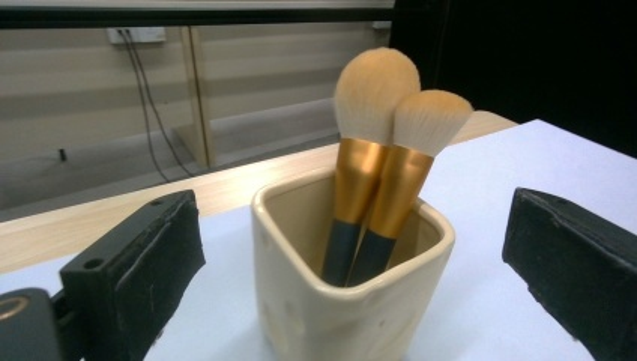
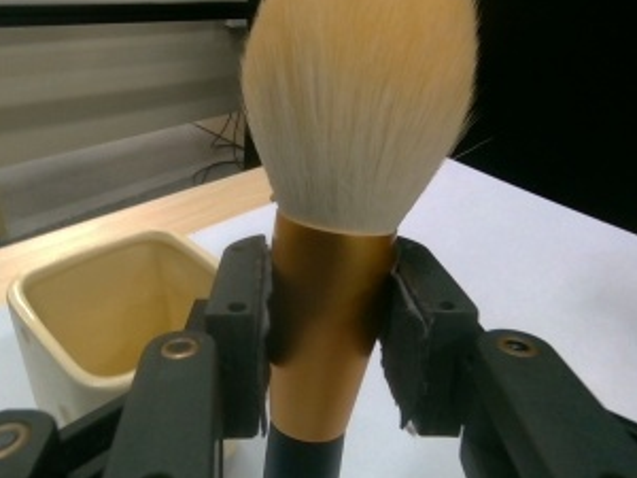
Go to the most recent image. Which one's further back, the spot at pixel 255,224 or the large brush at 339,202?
The spot at pixel 255,224
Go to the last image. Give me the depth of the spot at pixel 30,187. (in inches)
62.6 in
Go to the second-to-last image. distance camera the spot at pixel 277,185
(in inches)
6.8 in
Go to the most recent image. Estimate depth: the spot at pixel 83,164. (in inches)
70.7 in
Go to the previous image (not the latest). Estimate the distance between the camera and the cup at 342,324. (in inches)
5.2 in
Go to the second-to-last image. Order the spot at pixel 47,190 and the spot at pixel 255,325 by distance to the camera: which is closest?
The spot at pixel 255,325
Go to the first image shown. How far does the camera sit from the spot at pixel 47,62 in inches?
39.5 in
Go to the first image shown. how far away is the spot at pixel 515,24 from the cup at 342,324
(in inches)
48.8 in
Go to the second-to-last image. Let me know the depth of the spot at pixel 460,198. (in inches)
14.5 in
